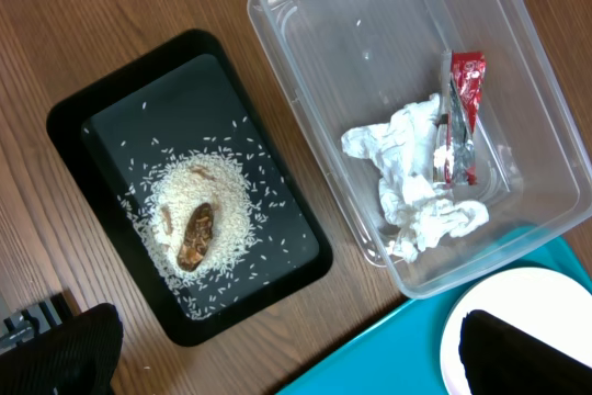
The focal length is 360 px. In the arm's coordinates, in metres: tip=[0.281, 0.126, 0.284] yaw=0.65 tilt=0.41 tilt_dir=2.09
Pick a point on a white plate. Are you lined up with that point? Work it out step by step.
White plate: pixel (531, 296)
Where the gripper would land: (276, 216)
Error right in the picture ≈ 0.284 m
Error up in the picture ≈ -0.088 m
Picture right, in the arm's axes = (cos(yaw), sin(yaw)) = (cos(0.65), sin(0.65)) = (0.796, 0.605)
Picture up, in the arm's axes = (-sin(yaw), cos(yaw)) = (-0.605, 0.796)
Move = error right · picture right + error up · picture up = 0.284 · (0.796, 0.605) + (-0.088) · (-0.605, 0.796) = (0.279, 0.102) m
Goal = tip + move = (0.281, 0.126) + (0.279, 0.102) = (0.560, 0.228) m
Distance to move = √(0.279² + 0.102²) = 0.297 m
Lined up (within 0.02 m)? 0.297 ≥ 0.02, so no
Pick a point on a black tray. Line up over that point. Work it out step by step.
Black tray: pixel (180, 80)
Where the gripper would land: (276, 216)
Error right in the picture ≈ -0.100 m
Error up in the picture ≈ 0.140 m
Picture right, in the arm's axes = (cos(yaw), sin(yaw)) = (cos(0.65), sin(0.65)) = (0.796, 0.605)
Picture up, in the arm's axes = (-sin(yaw), cos(yaw)) = (-0.605, 0.796)
Move = error right · picture right + error up · picture up = -0.100 · (0.796, 0.605) + 0.140 · (-0.605, 0.796) = (-0.164, 0.051) m
Goal = tip + move = (0.281, 0.126) + (-0.164, 0.051) = (0.117, 0.177) m
Distance to move = √((-0.164)² + 0.051²) = 0.172 m
Lined up to begin with (within 0.02 m)? 0.172 ≥ 0.02, so no
